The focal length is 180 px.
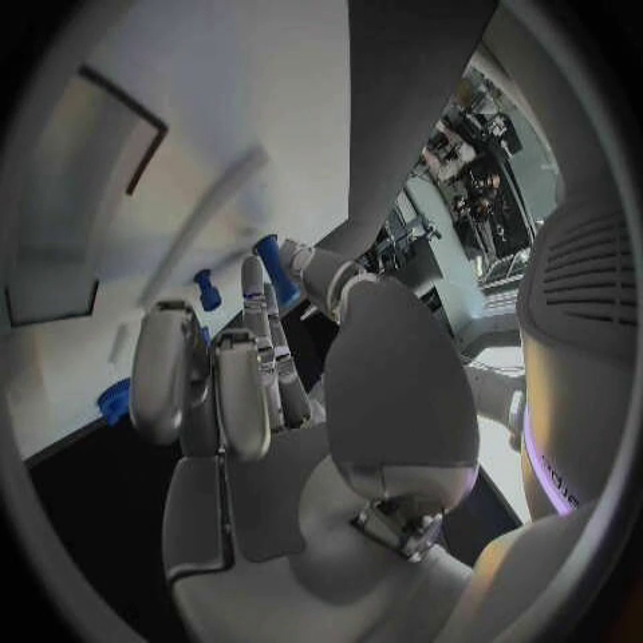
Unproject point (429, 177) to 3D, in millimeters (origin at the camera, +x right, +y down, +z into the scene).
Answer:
(1847, -1871, 2233)

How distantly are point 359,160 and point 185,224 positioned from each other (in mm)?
131

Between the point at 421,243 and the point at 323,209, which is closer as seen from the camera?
the point at 323,209

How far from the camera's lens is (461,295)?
2399 millimetres

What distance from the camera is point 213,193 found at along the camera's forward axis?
2.75 inches

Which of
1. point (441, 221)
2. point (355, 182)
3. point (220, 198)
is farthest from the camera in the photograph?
point (441, 221)

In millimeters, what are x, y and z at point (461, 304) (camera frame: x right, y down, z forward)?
(2429, -210, 2419)

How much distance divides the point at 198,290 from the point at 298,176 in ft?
0.31

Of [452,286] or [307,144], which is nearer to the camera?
[307,144]

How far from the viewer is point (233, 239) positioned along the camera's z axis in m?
0.10

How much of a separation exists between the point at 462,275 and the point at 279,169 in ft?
11.06

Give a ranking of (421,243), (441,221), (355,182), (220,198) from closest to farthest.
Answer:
(220,198) < (355,182) < (421,243) < (441,221)

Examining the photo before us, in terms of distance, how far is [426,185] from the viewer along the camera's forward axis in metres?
2.27

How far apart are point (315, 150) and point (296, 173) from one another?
16 millimetres

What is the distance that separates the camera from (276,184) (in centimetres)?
9.1

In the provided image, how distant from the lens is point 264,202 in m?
0.10

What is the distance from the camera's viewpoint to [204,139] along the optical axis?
45 mm

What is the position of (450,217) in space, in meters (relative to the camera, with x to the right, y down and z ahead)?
(2.188, -1.339, 2.253)

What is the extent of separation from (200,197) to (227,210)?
0.02m

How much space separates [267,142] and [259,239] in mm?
64

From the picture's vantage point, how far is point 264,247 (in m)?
0.12

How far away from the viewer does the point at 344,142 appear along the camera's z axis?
0.09m
